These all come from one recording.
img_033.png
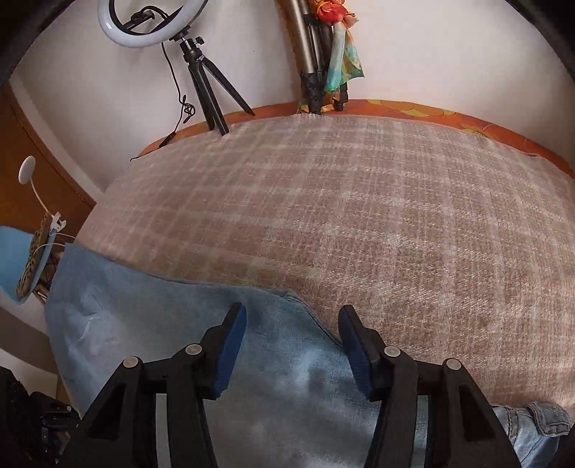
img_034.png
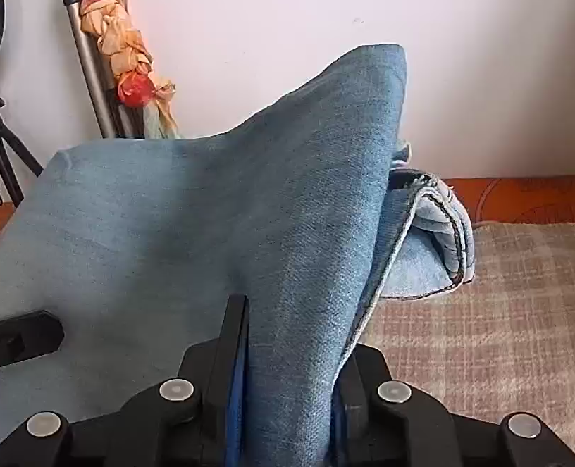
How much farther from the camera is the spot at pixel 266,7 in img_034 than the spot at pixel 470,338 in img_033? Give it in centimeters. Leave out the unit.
26.7
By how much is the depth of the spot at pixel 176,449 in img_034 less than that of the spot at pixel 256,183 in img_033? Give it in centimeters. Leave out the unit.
16.7
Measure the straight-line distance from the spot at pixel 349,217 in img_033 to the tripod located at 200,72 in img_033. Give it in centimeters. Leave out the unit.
34.6
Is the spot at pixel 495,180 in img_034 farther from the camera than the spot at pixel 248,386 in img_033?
yep
